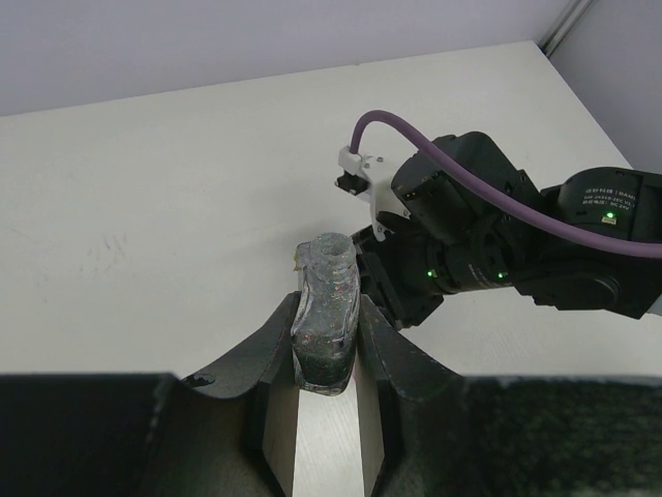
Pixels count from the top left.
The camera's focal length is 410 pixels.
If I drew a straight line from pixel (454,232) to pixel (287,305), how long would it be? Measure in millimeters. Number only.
177
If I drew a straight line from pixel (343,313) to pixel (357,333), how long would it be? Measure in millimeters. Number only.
11
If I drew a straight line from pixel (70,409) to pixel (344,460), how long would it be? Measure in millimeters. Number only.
446
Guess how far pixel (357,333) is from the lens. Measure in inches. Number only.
4.8
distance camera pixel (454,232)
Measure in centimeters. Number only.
27.4
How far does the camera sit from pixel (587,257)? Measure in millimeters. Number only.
226
